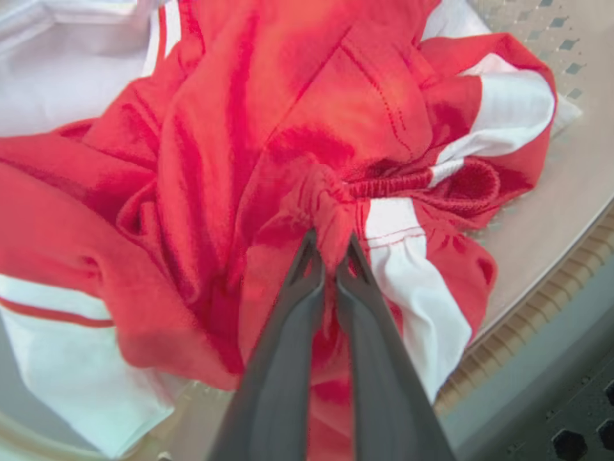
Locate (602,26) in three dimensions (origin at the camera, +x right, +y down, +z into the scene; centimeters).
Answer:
(13.9, -9.7, 13.4)

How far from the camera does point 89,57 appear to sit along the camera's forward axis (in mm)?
164

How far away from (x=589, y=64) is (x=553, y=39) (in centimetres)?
2.3

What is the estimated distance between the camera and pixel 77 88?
16.5 centimetres

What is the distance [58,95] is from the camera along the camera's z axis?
0.161 m

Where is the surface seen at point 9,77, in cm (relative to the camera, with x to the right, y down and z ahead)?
(-13.8, -7.1, 14.4)

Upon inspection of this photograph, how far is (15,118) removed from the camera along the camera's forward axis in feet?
0.496

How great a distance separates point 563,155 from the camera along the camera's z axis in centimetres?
14.6

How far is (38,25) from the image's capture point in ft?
0.471

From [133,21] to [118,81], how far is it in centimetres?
3.2

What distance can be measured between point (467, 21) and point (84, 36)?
207 millimetres

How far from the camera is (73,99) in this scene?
0.543ft

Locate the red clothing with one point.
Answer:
(295, 115)

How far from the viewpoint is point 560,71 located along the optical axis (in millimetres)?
154

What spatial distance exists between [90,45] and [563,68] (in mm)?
245
